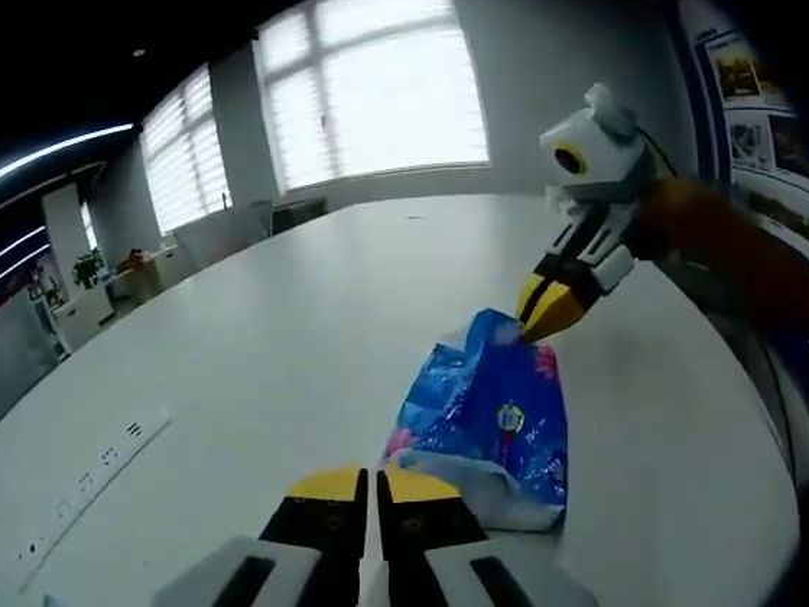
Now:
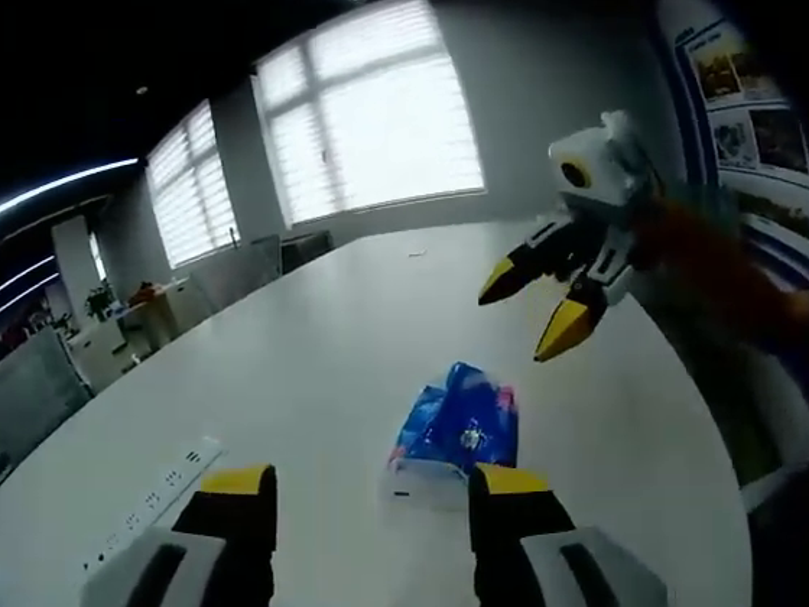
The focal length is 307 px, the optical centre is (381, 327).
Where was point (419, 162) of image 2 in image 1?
[422, 131]
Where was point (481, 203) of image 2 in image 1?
[485, 175]
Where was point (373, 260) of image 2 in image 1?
[369, 222]
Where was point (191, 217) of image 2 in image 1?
[183, 183]
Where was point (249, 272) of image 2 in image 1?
[237, 234]
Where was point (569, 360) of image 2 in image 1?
[608, 327]
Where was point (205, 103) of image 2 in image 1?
[204, 67]
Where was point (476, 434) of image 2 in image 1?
[518, 411]
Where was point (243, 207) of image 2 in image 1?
[237, 173]
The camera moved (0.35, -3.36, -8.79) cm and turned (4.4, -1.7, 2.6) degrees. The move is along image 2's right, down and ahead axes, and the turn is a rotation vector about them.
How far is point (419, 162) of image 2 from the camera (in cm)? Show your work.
Match in image 1: (422, 131)
Lens distortion: too large to triangulate
Depth: about 195.2 cm
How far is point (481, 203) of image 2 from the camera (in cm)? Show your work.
Match in image 1: (485, 175)
Lens distortion: too large to triangulate
Depth: about 190.0 cm
